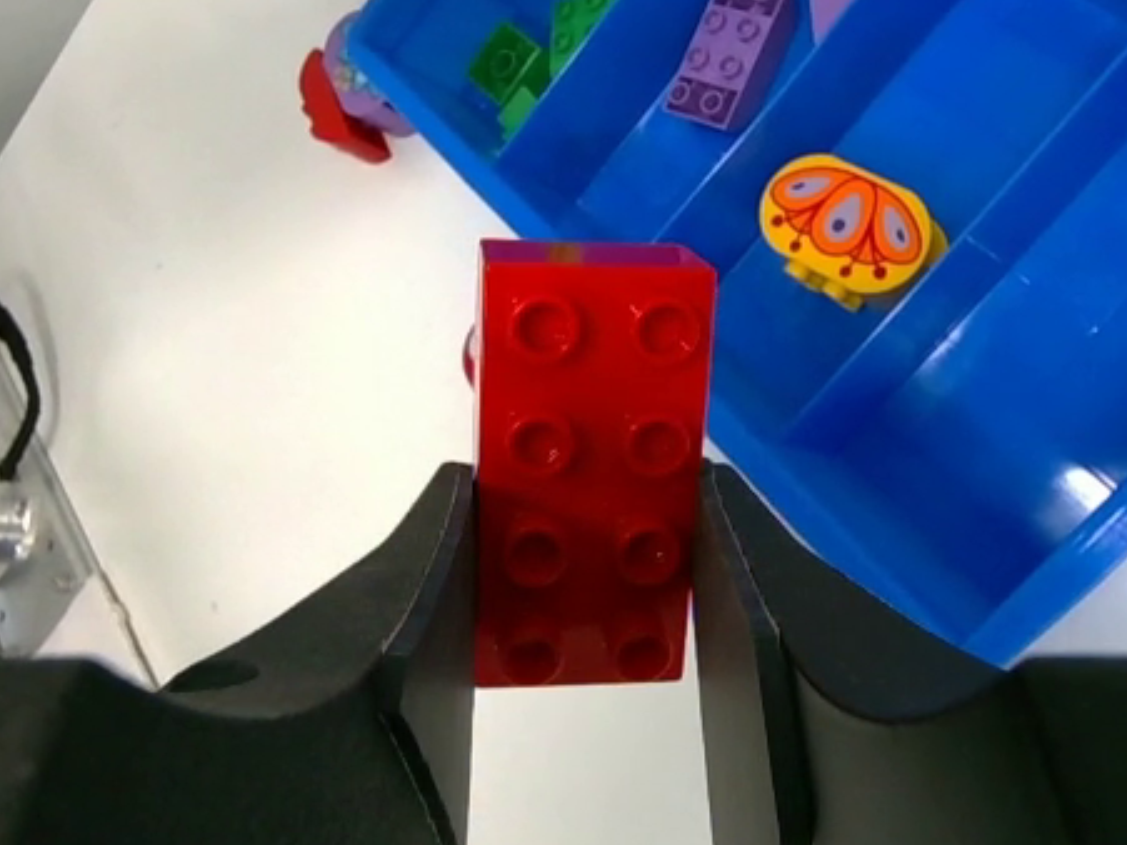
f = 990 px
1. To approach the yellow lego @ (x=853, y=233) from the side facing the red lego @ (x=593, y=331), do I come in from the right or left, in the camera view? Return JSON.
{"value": "left"}
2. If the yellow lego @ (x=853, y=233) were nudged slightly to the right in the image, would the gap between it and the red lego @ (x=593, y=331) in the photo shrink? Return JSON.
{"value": "no"}
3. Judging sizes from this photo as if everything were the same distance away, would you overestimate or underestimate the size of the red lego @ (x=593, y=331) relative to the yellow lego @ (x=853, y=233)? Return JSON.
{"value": "overestimate"}
